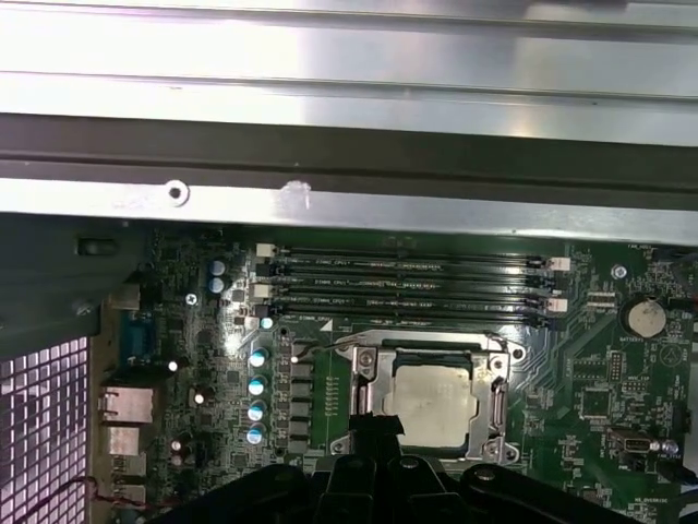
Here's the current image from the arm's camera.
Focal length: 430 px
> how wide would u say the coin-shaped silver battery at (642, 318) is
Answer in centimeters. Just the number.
2.2
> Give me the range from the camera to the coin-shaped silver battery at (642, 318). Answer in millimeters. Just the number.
230
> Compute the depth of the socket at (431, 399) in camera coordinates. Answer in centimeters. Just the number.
23.0
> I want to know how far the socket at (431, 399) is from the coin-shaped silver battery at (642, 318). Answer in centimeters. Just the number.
12.2
